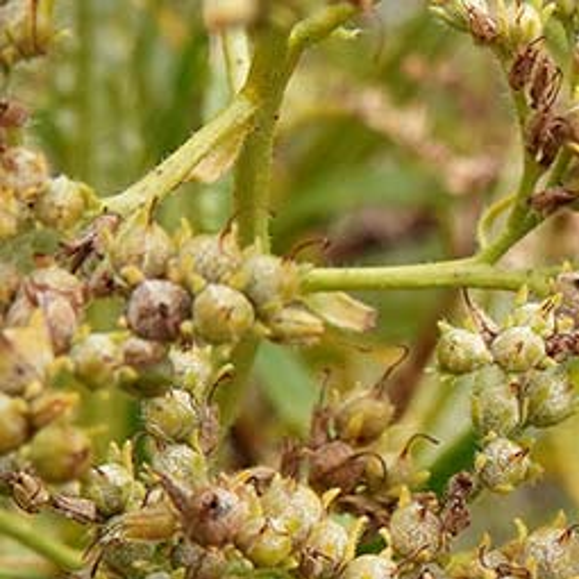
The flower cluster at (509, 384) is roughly 0.3 inches across.
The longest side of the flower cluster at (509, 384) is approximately 0.4 inches.
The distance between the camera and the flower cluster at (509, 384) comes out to 6.9 inches.
